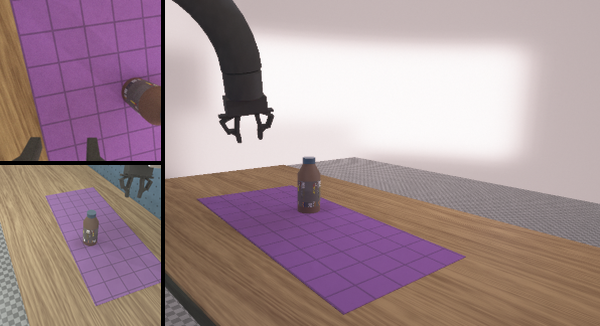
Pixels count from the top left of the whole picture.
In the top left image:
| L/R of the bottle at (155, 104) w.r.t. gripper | right |
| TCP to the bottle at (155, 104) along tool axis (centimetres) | 7.9 |
